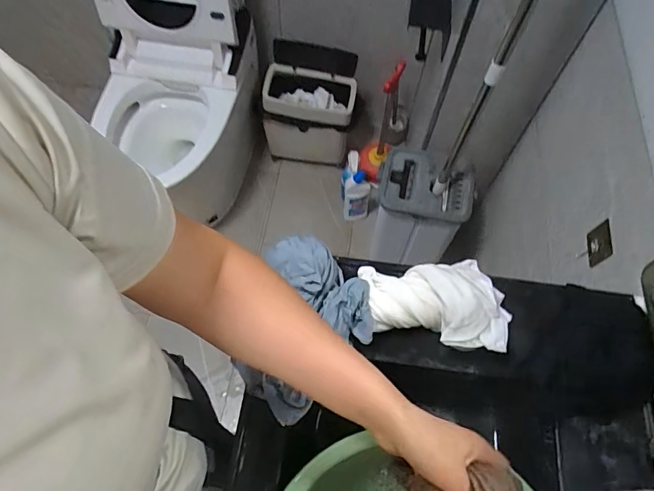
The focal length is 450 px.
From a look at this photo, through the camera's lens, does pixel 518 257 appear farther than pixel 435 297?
Yes

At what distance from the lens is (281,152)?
68.23 inches

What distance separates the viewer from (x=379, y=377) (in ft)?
1.243

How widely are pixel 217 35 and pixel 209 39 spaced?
0.028m

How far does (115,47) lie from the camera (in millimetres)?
1362

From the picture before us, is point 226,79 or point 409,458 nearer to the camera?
point 409,458

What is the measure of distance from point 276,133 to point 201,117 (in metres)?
0.298

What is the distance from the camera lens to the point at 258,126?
1.557m

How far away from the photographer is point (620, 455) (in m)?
0.520

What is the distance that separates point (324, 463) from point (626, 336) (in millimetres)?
399

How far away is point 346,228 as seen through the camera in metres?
1.698

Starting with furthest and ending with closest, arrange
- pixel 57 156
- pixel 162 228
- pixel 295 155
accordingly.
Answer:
pixel 295 155 → pixel 162 228 → pixel 57 156

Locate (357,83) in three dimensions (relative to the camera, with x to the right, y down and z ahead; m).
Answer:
(0.102, -0.539, 1.488)

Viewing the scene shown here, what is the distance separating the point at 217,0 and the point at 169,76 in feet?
1.007

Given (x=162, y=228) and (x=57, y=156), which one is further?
(x=162, y=228)

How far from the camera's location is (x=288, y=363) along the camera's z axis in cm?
36.2

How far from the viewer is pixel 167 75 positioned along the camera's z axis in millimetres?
1374

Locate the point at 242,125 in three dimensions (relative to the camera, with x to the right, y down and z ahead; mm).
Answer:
(-300, -423, 1582)

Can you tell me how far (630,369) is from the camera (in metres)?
0.545

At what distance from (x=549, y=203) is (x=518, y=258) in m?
0.170

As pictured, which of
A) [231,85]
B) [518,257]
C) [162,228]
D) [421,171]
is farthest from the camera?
[231,85]

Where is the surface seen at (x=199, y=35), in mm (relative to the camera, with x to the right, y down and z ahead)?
(-361, -597, 1269)

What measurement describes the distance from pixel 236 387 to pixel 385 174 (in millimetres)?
815
